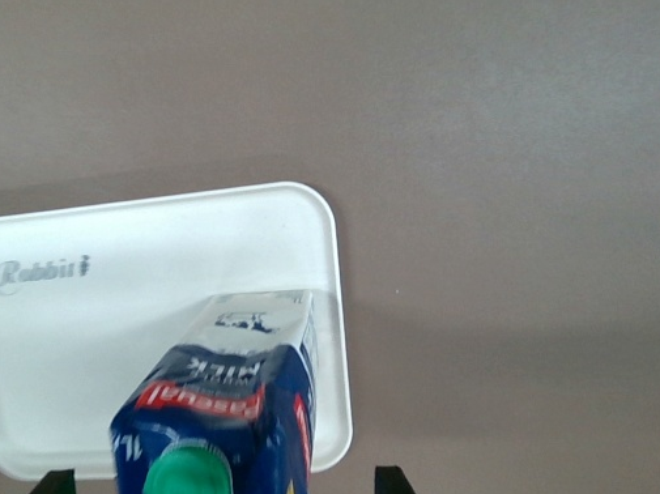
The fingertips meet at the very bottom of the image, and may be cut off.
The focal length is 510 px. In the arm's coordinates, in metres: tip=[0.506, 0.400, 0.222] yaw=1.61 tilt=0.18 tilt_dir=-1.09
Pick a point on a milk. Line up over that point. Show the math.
Milk: at (217, 467)
Going straight down, the gripper lands at: (239, 441)
Error right in the image: about -0.006 m
Error up in the image: about -0.006 m
Image right, in the arm's axes = (cos(yaw), sin(yaw)) = (cos(1.61), sin(1.61)) = (-0.039, 0.999)
Image up, in the arm's axes = (-sin(yaw), cos(yaw)) = (-0.999, -0.039)
Move = error right * image right + error up * image up = -0.006 * (-0.039, 0.999) + (-0.006) * (-0.999, -0.039) = (0.006, -0.006) m
Goal = tip + move = (0.506, 0.400) + (0.006, -0.006) = (0.512, 0.394) m
Length of the move = sqrt(0.006^2 + (-0.006)^2) = 0.008 m
Lined up before the move (within 0.02 m)? 0.008 < 0.02, so yes
